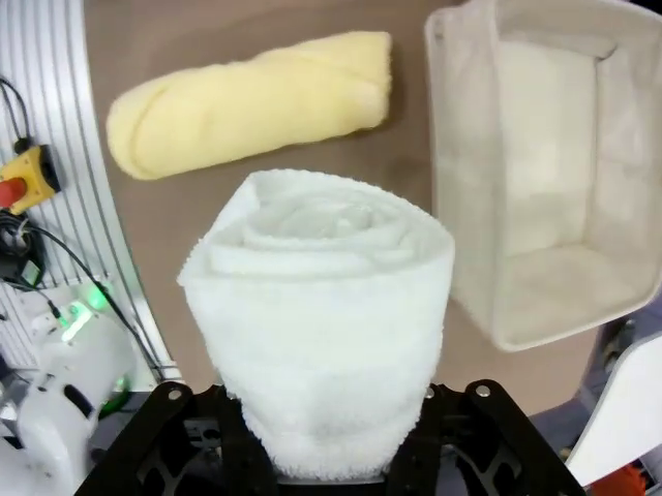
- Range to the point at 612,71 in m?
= 0.276
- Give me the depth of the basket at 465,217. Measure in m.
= 0.291
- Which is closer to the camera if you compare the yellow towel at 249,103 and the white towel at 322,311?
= white towel
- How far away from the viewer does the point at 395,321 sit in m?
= 0.084
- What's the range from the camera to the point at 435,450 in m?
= 0.087
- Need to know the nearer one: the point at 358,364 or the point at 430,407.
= point at 358,364
